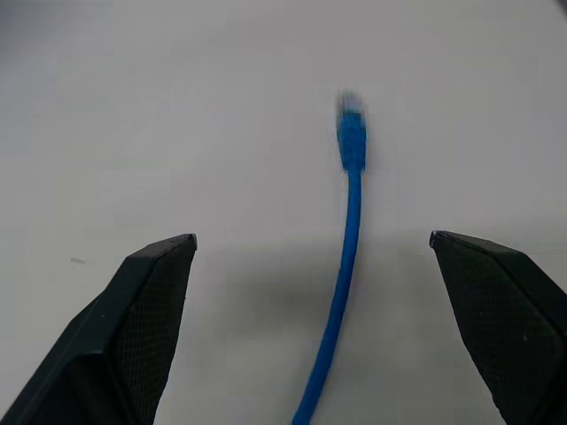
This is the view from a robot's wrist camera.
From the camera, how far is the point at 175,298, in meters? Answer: I'd say 0.084 m.
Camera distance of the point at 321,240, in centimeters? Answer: Its depth is about 13.9 cm.
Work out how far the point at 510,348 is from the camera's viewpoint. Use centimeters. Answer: About 6.7 cm.
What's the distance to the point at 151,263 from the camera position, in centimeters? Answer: Approximately 7.4 cm.
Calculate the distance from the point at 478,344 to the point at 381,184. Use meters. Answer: About 0.084 m, straight-line.
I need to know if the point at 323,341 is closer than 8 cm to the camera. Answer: nope
